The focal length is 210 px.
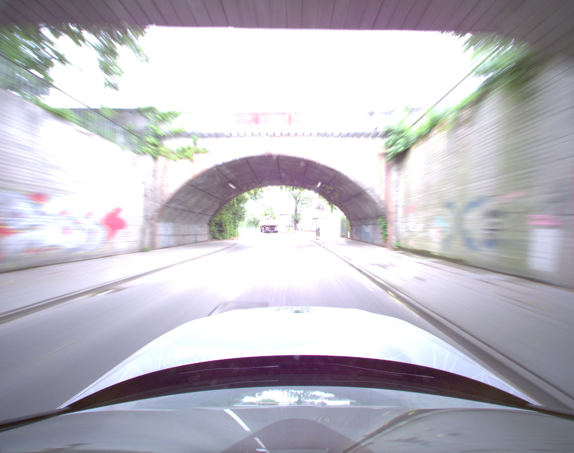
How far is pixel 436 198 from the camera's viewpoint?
8817 millimetres

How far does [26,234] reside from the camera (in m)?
6.92

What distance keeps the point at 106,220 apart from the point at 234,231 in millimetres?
18905

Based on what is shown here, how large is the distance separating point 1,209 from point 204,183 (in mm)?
8843

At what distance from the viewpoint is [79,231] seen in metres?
8.58

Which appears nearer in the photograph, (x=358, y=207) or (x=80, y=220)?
(x=80, y=220)

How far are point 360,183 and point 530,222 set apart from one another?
7.88m

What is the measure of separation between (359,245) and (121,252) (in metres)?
13.6

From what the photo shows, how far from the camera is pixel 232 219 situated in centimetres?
2586

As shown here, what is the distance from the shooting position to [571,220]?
4462 millimetres

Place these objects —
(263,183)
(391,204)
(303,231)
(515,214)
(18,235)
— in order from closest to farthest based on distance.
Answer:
1. (515,214)
2. (18,235)
3. (391,204)
4. (263,183)
5. (303,231)

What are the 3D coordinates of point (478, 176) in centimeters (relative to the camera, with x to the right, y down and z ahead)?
(593, -153, 679)

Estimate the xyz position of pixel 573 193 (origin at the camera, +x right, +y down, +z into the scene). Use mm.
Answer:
(5843, -650, 4436)

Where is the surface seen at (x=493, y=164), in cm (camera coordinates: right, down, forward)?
(592, -177, 629)

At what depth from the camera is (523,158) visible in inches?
215

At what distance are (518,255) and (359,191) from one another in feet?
28.2

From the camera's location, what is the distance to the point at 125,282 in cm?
623

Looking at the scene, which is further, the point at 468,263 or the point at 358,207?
the point at 358,207

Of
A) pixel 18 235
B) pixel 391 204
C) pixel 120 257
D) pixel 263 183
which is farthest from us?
pixel 263 183

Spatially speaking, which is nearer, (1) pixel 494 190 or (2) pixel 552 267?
(2) pixel 552 267

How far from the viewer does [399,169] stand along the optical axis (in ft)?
39.6

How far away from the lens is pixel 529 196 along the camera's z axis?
5.28m

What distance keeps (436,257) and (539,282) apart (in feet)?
12.0
